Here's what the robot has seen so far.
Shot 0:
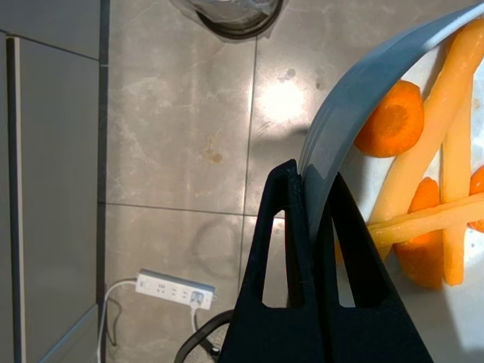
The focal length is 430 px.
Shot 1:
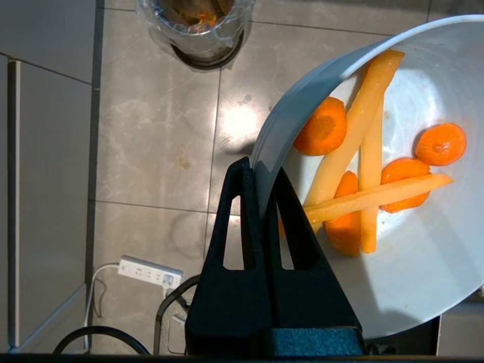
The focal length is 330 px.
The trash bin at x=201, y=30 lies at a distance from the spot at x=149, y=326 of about 96.3 cm.
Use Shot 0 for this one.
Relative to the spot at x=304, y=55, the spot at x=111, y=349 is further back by 16.4 cm.
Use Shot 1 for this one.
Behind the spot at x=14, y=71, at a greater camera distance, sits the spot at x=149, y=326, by 53.4 cm.
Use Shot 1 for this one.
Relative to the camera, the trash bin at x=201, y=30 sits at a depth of 70.8 cm.
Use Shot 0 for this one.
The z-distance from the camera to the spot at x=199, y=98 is 111.3 cm.
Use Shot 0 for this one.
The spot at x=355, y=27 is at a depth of 105.7 cm.
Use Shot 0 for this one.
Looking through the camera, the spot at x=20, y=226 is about 74.5 cm away.
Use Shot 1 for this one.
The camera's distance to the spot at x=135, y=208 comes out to 106.2 cm.
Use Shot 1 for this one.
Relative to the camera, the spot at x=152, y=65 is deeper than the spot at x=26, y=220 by 34.6 cm.
